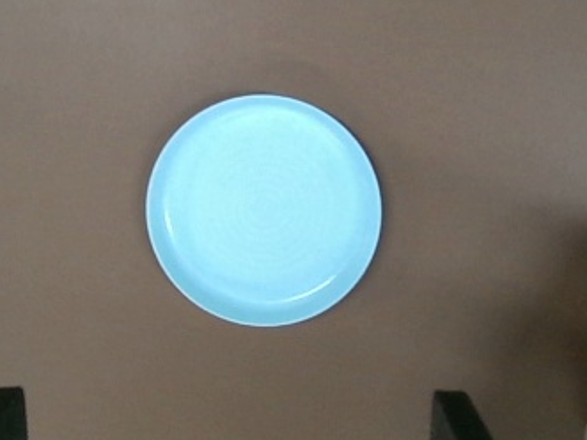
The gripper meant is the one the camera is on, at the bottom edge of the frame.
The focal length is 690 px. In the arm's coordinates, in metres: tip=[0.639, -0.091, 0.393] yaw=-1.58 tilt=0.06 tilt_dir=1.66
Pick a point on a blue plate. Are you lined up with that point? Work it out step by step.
Blue plate: pixel (263, 208)
Going straight down, the gripper lands at: (287, 200)
Offset right in the image ≈ -0.020 m
Offset up in the image ≈ -0.006 m
Image right, in the arm's axes = (cos(yaw), sin(yaw)) = (cos(-1.58), sin(-1.58)) = (-0.009, -1.000)
Image up, in the arm's axes = (-sin(yaw), cos(yaw)) = (1.000, -0.009)
Move = offset right · image right + offset up · image up = -0.020 · (-0.009, -1.000) + (-0.006) · (1.000, -0.009) = (-0.006, 0.020) m
Target = tip + move = (0.639, -0.091) + (-0.006, 0.020) = (0.633, -0.071) m
Distance to move = √((-0.006)² + 0.020²) = 0.021 m
Lined up (within 0.02 m)? 0.021 ≥ 0.02, so no
